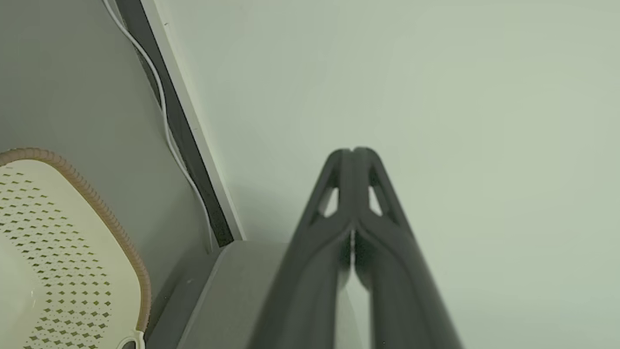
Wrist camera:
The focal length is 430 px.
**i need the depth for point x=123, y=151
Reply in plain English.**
In camera coordinates, point x=123, y=151 has a depth of 53.7cm.

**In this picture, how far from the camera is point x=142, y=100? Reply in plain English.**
Measured from the camera, point x=142, y=100 is 55.4cm away.

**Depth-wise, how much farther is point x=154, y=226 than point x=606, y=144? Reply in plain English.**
Point x=154, y=226 is more remote from the camera than point x=606, y=144 by 14.1cm.

